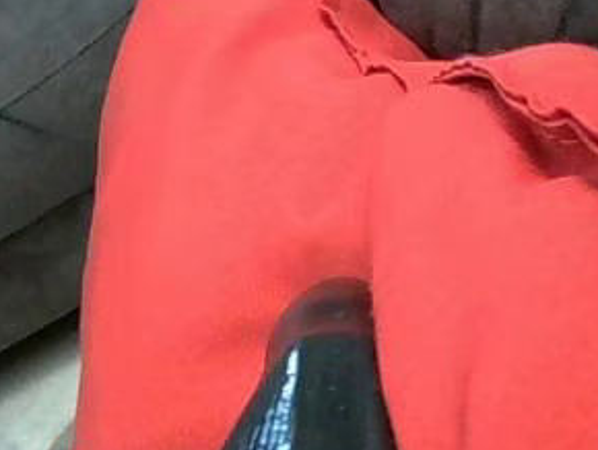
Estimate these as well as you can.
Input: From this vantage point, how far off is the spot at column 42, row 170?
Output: Around 85.6 centimeters.
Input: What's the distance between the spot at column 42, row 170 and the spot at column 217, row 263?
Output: Around 77.0 centimeters.
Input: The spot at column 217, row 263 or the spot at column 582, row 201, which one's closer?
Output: The spot at column 582, row 201 is the nearer one.
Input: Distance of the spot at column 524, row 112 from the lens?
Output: Around 8.5 centimeters.
